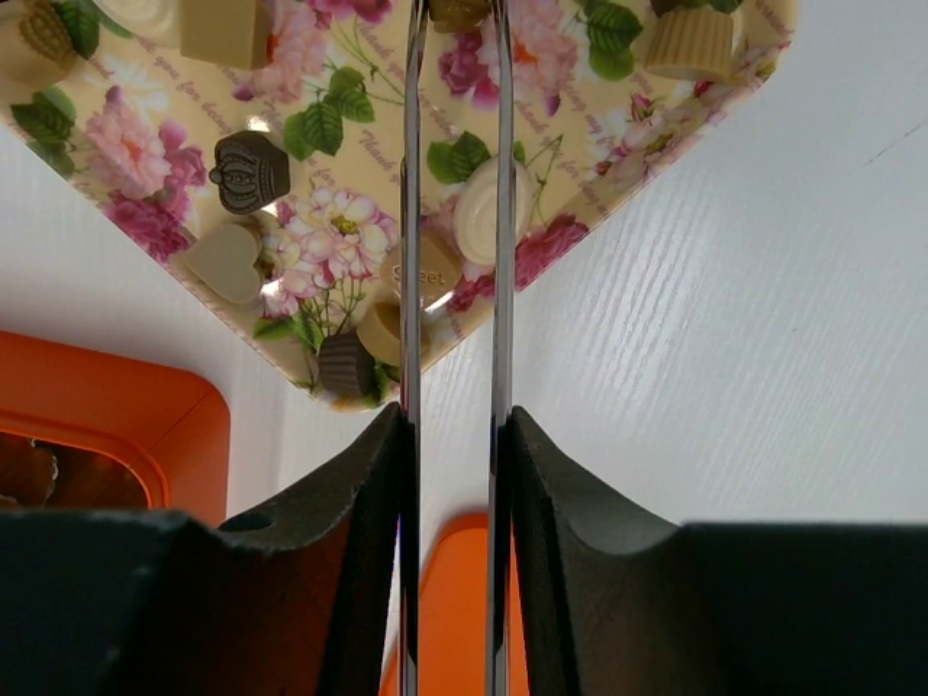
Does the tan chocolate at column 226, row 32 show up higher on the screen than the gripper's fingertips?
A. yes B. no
A. yes
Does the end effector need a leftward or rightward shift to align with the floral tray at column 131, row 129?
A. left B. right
A. left
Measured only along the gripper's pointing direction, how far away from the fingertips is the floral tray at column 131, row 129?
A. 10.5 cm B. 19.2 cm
A. 10.5 cm
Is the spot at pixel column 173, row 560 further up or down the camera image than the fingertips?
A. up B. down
B. down
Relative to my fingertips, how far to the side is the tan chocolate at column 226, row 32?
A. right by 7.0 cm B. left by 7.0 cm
B. left by 7.0 cm
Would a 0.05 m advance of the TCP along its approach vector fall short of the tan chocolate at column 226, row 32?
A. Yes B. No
A. Yes
